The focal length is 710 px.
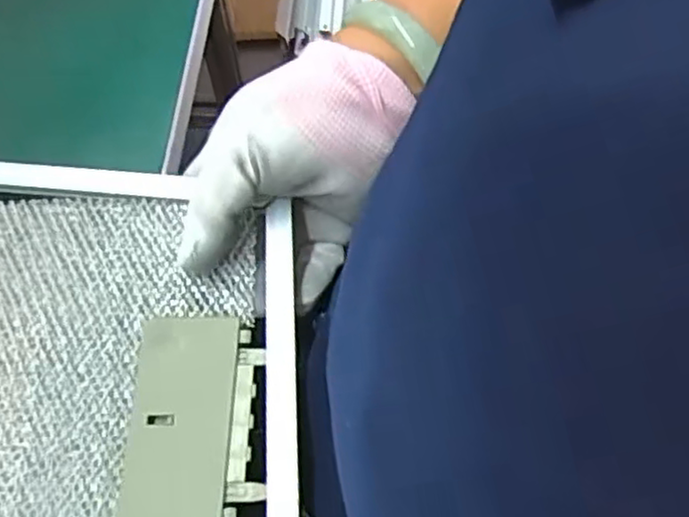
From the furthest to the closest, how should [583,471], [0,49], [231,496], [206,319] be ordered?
[0,49] > [206,319] > [231,496] > [583,471]

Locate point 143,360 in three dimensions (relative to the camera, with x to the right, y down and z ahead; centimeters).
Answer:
(-8.3, 4.2, 29.5)

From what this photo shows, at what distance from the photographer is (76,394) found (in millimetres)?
299

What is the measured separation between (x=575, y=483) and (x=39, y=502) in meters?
0.223

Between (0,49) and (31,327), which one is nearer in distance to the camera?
(31,327)

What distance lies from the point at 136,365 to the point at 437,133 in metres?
0.168

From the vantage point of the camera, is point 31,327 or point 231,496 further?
point 31,327

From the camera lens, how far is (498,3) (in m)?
0.210

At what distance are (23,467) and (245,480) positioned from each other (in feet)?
0.297

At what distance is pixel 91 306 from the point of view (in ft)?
1.027

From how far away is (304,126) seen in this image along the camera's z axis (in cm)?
28.9

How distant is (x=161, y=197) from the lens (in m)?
0.324

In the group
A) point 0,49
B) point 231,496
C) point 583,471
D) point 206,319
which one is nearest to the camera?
point 583,471

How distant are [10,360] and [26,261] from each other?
45 millimetres

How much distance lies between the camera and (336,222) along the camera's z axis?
334 mm

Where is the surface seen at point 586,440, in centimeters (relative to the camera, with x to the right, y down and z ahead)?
(4.6, 3.4, 13.8)

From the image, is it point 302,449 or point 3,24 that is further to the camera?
point 3,24

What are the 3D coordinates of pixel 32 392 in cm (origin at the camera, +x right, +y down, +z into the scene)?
(-13.0, 5.6, 30.0)

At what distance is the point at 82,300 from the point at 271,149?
109 mm

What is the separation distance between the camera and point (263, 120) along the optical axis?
0.946 ft

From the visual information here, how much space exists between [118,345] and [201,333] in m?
0.037

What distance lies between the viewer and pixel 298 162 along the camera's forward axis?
295mm

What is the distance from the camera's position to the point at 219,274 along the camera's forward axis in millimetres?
314
